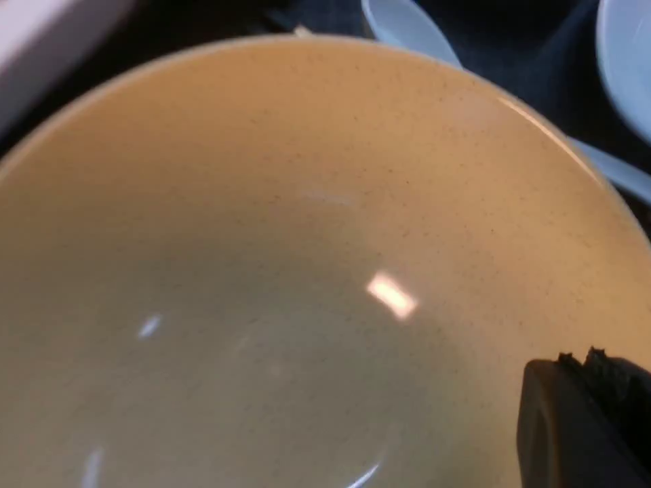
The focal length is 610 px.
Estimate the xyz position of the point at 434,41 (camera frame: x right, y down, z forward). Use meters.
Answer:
(0.049, -0.091, 0.275)

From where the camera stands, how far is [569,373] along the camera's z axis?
10.4 centimetres

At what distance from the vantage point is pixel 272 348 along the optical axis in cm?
23.9

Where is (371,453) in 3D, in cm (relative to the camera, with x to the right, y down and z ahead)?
(1.8, 8.0, 23.3)

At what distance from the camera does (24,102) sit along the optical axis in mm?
220

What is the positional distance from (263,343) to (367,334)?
0.134ft

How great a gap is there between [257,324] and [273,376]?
0.068 ft

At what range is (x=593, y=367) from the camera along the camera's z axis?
107mm

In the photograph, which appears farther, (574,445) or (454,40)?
(454,40)

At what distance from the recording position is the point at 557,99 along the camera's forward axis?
0.943 ft

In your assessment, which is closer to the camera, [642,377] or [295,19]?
[642,377]

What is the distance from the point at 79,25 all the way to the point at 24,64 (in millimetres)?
30

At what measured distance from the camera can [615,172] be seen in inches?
10.65

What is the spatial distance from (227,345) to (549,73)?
195mm

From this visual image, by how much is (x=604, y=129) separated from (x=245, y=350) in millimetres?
194

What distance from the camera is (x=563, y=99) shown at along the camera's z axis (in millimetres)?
287

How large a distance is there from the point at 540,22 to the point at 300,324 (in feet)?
0.616

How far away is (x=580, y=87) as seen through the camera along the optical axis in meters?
0.289

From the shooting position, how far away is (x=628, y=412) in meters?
0.094

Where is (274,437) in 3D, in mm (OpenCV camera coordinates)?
(-19, 73, 232)

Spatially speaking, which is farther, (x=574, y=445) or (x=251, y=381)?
(x=251, y=381)
